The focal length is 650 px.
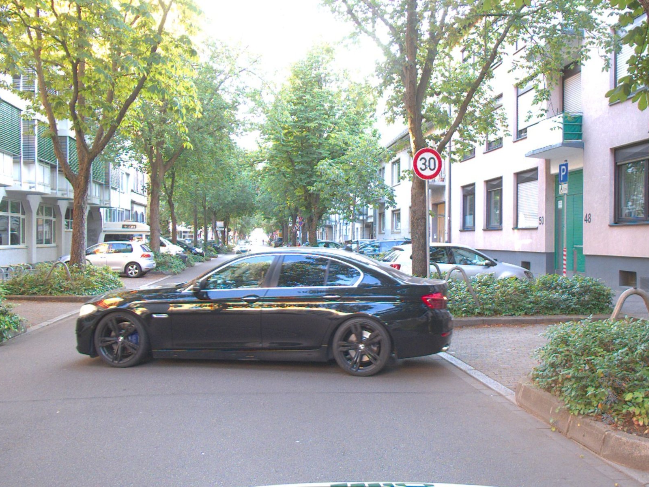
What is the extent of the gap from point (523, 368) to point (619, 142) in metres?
10.7

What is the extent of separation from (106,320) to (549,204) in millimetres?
16274

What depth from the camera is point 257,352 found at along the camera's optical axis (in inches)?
314

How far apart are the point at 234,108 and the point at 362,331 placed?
2432 centimetres

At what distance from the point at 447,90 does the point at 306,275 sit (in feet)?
25.1

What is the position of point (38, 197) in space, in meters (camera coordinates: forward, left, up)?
(32.37, 13.88, 2.15)

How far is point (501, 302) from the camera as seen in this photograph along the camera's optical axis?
12683mm

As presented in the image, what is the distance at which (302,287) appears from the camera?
781 centimetres

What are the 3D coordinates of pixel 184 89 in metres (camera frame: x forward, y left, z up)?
(20.52, 4.34, 4.57)

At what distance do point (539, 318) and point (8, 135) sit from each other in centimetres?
2111

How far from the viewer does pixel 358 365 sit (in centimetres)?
762

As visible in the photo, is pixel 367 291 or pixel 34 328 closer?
pixel 367 291

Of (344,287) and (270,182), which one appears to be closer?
(344,287)

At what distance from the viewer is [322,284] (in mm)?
9297

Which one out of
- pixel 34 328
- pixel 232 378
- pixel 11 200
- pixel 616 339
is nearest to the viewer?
pixel 616 339

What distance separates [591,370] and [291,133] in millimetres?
33820

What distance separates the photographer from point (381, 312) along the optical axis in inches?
301

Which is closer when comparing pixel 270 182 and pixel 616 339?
pixel 616 339

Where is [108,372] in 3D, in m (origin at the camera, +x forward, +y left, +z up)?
(7.93, 2.57, -1.47)

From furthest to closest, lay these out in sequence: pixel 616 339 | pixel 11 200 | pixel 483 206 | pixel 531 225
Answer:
pixel 11 200, pixel 483 206, pixel 531 225, pixel 616 339

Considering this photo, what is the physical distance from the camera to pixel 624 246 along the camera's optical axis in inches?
638

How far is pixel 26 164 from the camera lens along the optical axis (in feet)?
93.4

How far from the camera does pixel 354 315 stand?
7601mm
